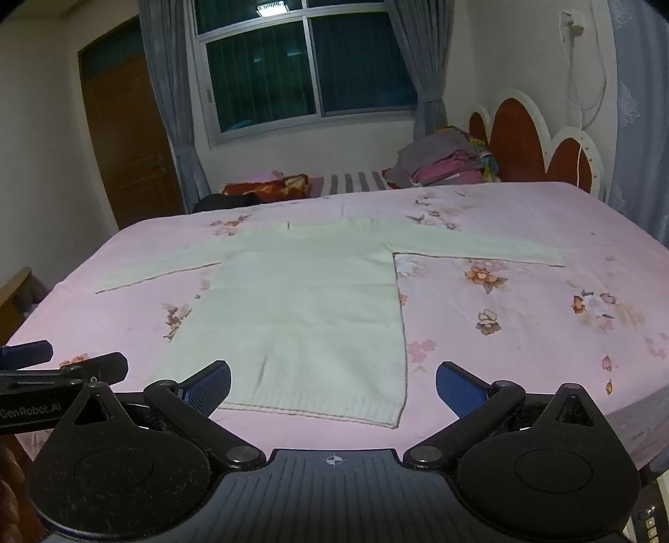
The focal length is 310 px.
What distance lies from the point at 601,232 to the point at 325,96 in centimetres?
213.8

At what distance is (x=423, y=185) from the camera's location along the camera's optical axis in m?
1.68

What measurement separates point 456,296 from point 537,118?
1351 mm

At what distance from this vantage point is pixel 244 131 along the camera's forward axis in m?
2.18

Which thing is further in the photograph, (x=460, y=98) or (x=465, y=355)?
(x=460, y=98)

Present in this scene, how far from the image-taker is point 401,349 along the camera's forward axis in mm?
415

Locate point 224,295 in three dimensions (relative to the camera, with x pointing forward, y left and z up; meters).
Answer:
(0.579, 0.218, -0.012)

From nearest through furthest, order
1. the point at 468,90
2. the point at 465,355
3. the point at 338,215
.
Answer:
1. the point at 465,355
2. the point at 338,215
3. the point at 468,90

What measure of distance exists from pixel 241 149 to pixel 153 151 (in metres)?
0.81

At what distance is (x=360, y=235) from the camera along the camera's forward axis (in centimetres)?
72.1

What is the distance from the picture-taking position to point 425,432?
1.008 feet

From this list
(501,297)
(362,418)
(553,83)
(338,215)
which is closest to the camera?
(362,418)

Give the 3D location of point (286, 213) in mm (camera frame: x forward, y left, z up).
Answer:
(896, 147, 224)

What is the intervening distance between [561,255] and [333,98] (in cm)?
213.3

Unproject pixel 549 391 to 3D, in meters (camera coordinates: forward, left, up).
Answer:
(0.309, -0.268, -0.128)

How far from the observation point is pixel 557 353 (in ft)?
1.16

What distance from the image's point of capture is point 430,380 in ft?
1.20

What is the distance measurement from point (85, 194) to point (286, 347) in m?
3.00

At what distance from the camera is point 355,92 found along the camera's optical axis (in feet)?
6.71

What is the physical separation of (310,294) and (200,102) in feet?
7.71

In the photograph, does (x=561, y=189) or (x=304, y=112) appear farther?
(x=304, y=112)

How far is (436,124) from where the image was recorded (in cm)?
204.2

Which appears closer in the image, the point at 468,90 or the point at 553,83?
the point at 553,83
